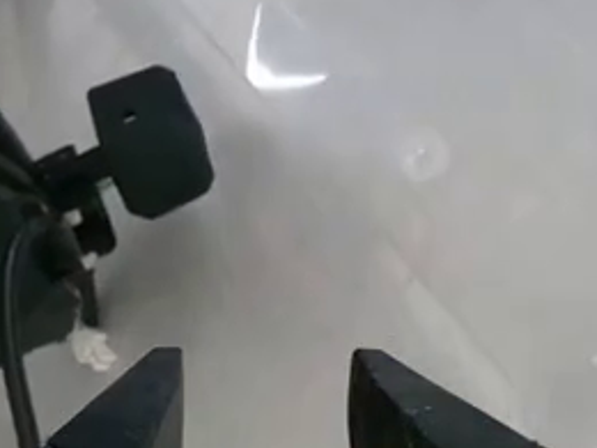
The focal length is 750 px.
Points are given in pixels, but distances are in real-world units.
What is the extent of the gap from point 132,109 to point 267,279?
0.309ft

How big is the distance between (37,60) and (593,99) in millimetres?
296

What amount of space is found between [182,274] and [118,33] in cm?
13.9

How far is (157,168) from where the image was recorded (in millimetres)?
303

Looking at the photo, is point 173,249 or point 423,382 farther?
point 173,249

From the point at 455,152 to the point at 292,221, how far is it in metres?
0.074

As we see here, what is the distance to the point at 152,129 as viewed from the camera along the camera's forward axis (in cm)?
30.2

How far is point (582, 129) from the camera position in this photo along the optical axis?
0.285 meters

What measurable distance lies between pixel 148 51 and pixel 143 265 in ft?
0.363

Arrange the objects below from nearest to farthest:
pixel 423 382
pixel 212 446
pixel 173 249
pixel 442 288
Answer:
1. pixel 423 382
2. pixel 442 288
3. pixel 212 446
4. pixel 173 249

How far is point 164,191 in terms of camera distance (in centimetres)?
30.4

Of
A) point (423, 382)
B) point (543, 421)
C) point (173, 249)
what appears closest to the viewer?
point (423, 382)

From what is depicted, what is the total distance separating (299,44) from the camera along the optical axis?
34.5 cm

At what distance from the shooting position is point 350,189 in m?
0.322

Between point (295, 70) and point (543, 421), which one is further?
point (295, 70)

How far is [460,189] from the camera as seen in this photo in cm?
30.1

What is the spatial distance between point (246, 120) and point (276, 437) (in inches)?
5.66

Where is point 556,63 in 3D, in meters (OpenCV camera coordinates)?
(0.094, -0.059, 0.293)

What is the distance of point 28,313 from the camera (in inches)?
9.86

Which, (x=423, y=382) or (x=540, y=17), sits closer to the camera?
(x=423, y=382)

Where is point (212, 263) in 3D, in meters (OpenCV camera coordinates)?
(-0.041, 0.018, 0.347)

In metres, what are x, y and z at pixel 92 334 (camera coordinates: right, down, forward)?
(-0.106, 0.056, 0.374)

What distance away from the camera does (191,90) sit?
37.0 centimetres
